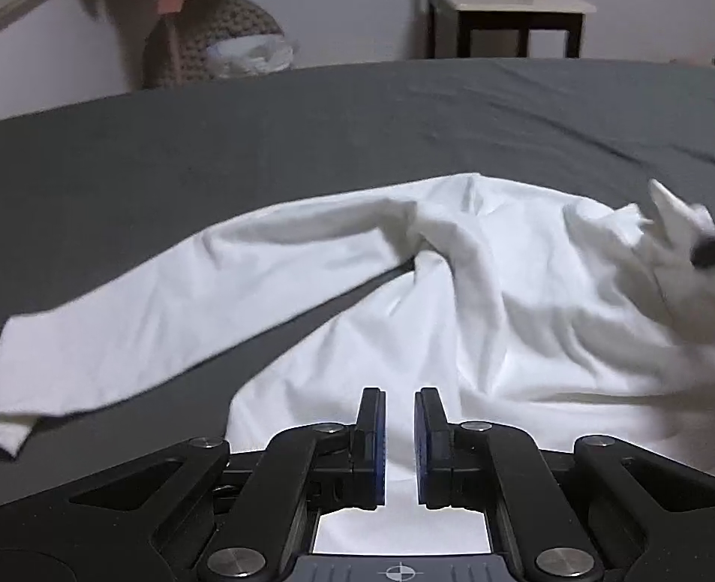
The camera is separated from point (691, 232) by 0.344 m.
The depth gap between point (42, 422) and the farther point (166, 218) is 0.179 m.
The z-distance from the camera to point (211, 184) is 0.602 m.
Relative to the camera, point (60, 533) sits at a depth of 0.066 m.
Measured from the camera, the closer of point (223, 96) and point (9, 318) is point (9, 318).
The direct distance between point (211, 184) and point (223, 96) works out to 0.242 m.
